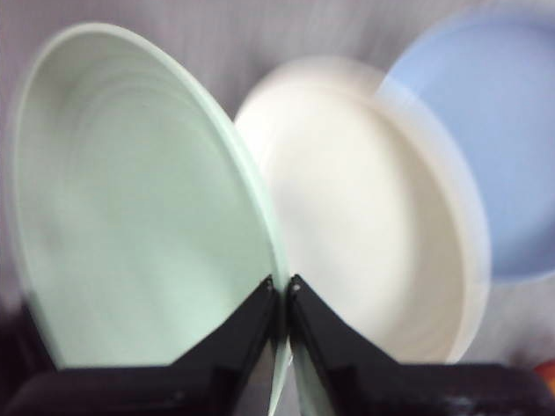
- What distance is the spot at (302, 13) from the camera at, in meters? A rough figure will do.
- 0.42 meters
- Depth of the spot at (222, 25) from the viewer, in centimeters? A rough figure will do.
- 40 centimeters
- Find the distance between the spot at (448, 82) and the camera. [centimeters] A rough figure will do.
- 32 centimeters
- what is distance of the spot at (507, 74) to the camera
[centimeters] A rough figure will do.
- 29 centimeters
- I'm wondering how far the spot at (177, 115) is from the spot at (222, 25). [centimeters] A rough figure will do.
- 29 centimeters
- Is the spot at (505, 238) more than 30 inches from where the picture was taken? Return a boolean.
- false
